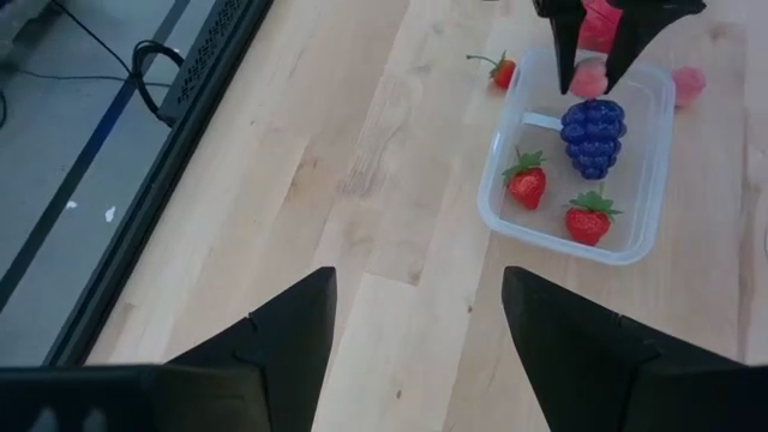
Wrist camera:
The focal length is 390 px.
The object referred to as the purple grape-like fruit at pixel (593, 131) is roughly six centimetres long.
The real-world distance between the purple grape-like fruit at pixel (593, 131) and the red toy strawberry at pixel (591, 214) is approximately seven centimetres.
